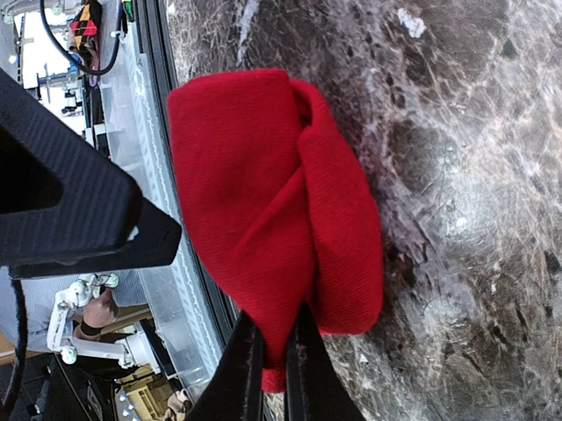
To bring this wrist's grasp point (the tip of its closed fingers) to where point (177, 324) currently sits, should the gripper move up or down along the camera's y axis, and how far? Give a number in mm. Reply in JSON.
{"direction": "down", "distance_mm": 111}

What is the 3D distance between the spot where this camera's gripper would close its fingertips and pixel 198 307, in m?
0.162

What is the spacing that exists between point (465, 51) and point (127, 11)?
33.1cm

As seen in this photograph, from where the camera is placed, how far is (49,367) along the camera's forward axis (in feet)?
8.319

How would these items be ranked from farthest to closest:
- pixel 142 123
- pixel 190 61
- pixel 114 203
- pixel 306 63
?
pixel 142 123
pixel 190 61
pixel 306 63
pixel 114 203

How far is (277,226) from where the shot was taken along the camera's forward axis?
0.067 m

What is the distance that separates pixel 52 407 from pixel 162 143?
4.130 metres

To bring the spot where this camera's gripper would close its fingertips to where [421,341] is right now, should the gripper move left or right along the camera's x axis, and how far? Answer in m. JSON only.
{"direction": "right", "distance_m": 0.038}

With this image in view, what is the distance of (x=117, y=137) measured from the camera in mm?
408

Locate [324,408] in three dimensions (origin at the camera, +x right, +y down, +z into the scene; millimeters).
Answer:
(8, 32, 41)

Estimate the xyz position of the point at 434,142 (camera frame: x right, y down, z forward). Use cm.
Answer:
(3.3, -1.4, 5.5)

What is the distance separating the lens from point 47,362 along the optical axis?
252.8 centimetres

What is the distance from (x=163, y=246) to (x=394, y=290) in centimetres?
7.4

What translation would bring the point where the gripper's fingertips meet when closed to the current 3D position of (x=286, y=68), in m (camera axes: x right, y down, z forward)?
(0.003, -0.074, 0.005)

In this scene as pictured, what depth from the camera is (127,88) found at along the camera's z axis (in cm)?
27.4

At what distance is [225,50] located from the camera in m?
0.111

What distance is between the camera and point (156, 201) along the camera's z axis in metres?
0.257

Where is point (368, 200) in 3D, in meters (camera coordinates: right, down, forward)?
(0.022, -0.003, 0.067)

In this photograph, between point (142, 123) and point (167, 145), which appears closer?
point (167, 145)

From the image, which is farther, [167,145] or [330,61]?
[167,145]

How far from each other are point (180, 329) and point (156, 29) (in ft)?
1.045

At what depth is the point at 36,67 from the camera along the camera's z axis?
2048mm

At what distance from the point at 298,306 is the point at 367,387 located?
50 mm

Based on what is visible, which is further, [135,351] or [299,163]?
[135,351]

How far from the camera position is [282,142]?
6.6 centimetres

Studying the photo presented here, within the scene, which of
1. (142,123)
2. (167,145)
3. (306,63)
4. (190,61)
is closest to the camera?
(306,63)

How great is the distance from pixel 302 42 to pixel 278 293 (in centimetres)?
6.8
